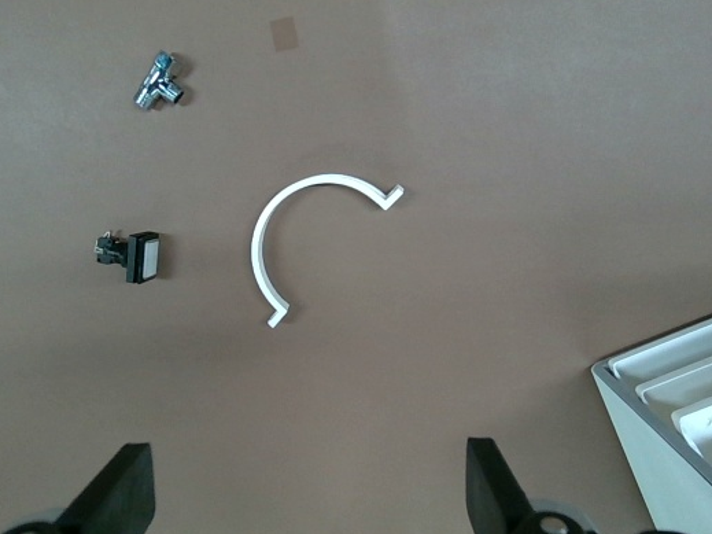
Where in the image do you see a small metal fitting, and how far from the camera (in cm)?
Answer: (158, 78), 50.8 cm
